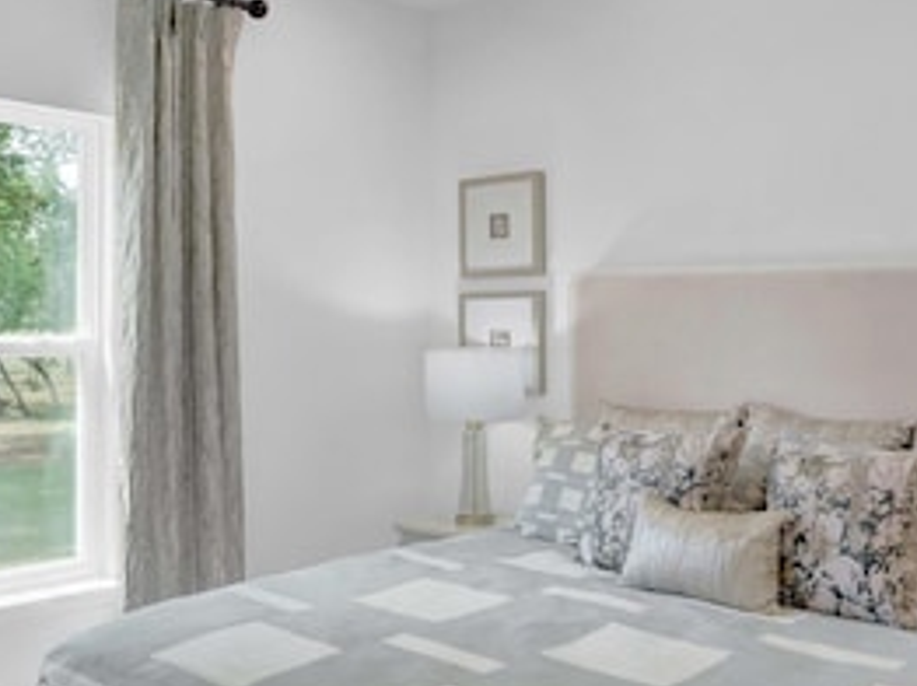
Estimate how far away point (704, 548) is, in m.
2.47
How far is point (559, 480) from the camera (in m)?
3.14
